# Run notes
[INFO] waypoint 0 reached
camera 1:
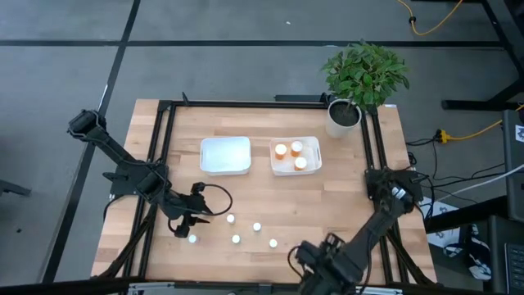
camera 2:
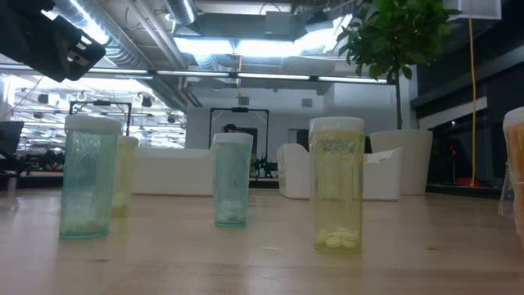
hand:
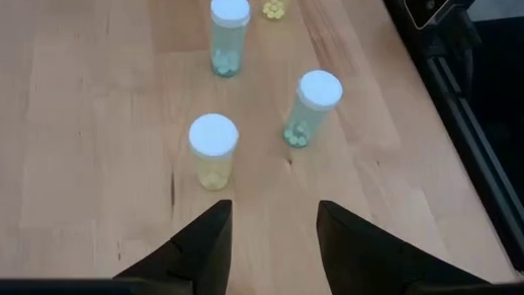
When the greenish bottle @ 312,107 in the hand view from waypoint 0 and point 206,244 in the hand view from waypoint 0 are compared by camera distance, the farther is the greenish bottle @ 312,107 in the hand view from waypoint 0.
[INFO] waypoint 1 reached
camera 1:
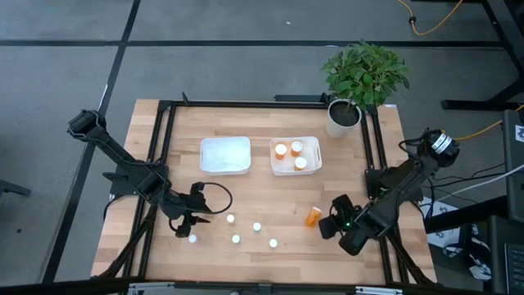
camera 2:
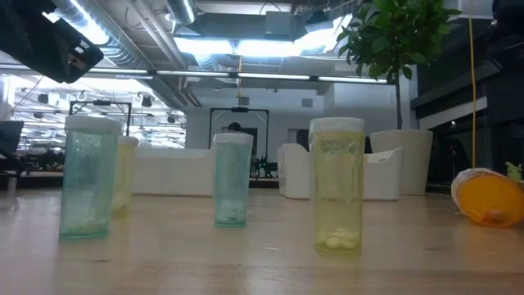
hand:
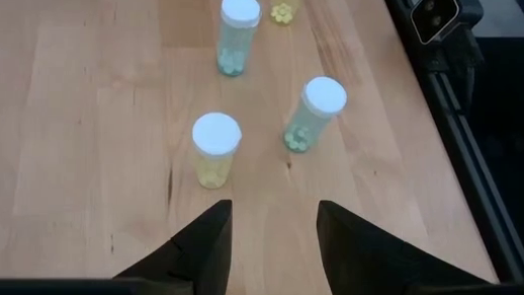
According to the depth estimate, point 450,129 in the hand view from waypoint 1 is 12.0 inches from the camera.
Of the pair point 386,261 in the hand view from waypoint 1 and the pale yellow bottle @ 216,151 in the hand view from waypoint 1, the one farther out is the pale yellow bottle @ 216,151 in the hand view from waypoint 1.
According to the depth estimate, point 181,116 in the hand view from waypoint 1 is 10.2 inches from the camera.
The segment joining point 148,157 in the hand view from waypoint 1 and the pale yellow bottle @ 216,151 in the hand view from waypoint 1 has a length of 3.2 inches.
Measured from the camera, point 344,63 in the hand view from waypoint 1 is 12.9 inches away.
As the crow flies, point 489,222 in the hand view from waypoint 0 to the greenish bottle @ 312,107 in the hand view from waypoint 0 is 7.1 inches.
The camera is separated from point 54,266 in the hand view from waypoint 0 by 7.6 inches.
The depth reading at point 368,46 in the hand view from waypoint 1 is 13.7 inches.
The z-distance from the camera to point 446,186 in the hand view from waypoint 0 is 10.8 inches.
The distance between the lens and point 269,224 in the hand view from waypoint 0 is 9.1 inches.
